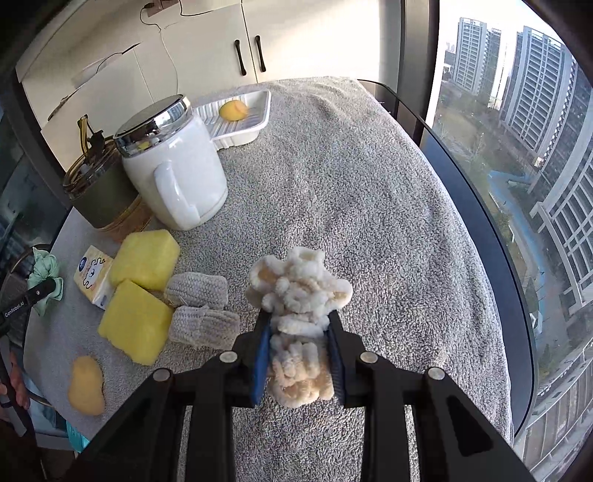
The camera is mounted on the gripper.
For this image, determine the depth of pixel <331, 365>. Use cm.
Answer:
8.7
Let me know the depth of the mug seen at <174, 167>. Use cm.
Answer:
15.2
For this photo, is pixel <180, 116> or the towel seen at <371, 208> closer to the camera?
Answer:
pixel <180, 116>
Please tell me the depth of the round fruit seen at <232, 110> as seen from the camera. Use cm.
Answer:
30.8
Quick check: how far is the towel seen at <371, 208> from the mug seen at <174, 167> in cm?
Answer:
17.4
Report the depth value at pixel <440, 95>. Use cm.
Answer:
46.7
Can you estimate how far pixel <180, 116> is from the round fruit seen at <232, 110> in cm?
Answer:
21.6
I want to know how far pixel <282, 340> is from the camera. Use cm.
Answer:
9.5
